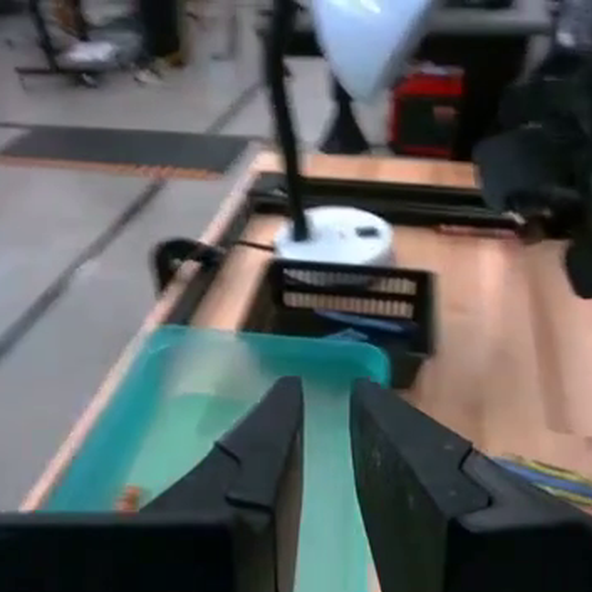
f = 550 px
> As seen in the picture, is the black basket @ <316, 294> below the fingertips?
No.
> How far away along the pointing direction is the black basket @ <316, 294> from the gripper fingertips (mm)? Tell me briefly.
The black basket @ <316, 294>: 393 millimeters.
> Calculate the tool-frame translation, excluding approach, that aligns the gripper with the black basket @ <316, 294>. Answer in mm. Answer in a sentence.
The gripper should go 24 millimeters right and 110 millimeters down.
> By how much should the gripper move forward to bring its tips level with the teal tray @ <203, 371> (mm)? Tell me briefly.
306 millimeters.
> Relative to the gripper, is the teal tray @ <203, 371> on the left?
Yes.
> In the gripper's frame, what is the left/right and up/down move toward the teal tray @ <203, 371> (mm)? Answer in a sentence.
The alignment correction needed for the teal tray @ <203, 371> in the end effector's frame is 73 millimeters left and 147 millimeters down.
